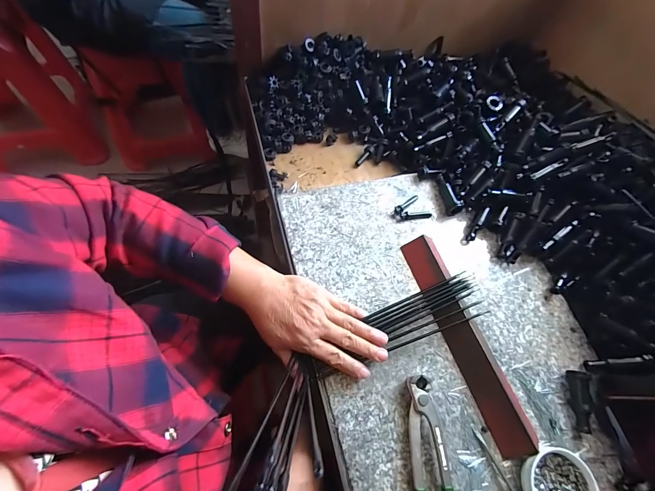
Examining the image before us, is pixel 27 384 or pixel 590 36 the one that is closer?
pixel 27 384

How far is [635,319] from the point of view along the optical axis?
37.8cm

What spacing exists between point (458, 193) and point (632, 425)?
0.348m

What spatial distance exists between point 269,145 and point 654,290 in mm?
546

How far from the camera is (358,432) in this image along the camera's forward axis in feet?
1.056

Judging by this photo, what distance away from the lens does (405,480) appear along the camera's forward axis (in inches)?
12.25

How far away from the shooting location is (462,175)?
46.5 cm

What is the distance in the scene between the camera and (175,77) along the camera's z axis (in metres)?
1.041

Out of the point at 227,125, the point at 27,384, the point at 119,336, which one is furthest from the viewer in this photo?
the point at 227,125

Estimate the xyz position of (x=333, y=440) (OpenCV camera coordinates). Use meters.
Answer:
(0.006, 0.202, 0.317)

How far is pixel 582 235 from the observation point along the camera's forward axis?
417 mm

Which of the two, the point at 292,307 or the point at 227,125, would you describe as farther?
the point at 227,125

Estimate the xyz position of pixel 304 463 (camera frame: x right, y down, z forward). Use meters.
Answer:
(-0.025, 0.233, 0.326)

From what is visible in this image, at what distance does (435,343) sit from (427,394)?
0.062 metres

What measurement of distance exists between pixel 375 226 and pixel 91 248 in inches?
12.77

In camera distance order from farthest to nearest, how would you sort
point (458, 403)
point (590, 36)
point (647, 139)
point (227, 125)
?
point (227, 125), point (590, 36), point (647, 139), point (458, 403)

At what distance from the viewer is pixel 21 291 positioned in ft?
0.654

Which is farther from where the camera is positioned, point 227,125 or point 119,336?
point 227,125

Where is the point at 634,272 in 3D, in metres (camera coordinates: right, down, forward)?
(0.389, 0.033, 0.387)

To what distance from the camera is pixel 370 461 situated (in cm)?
31.3

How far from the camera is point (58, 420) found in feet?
0.547

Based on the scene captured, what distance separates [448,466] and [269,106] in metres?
0.533

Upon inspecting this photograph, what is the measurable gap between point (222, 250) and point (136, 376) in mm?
137
